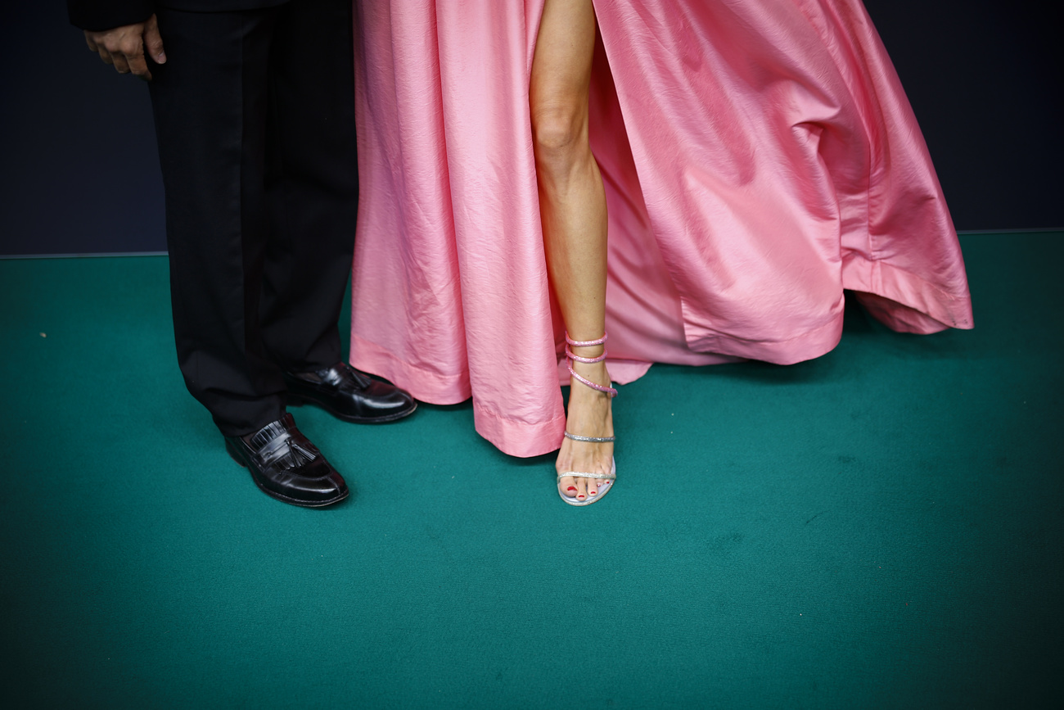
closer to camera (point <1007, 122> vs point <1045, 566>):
Point <1045, 566>.
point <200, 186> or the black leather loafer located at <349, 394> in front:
Point <200, 186>.
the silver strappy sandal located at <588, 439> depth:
1.56 m.
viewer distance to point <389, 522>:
1.49 m.
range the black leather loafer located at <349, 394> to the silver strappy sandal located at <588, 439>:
0.44 m.
